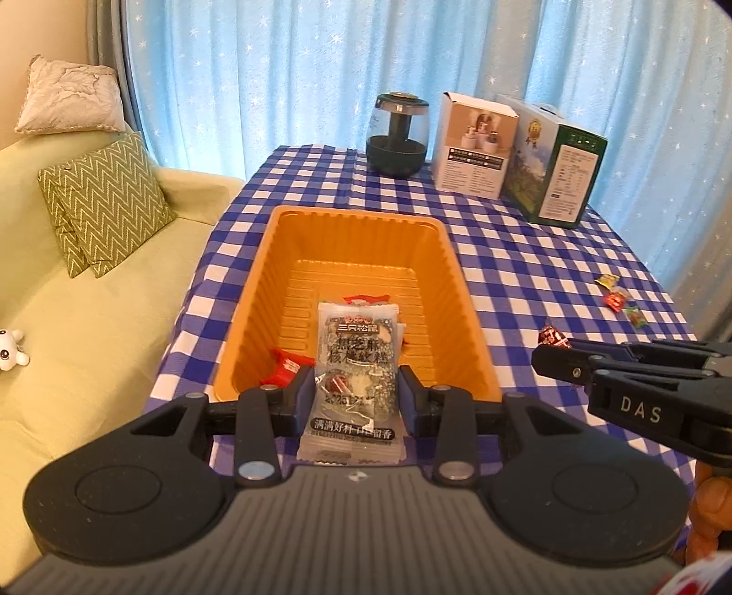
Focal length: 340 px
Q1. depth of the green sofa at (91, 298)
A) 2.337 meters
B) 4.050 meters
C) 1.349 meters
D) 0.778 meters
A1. D

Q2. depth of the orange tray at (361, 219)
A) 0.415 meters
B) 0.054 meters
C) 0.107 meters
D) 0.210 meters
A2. A

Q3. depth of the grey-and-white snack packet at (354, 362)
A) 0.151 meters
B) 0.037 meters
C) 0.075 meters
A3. A

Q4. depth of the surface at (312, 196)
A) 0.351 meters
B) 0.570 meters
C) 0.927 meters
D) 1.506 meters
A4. B

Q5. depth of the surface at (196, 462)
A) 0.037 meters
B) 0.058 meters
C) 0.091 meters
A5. B

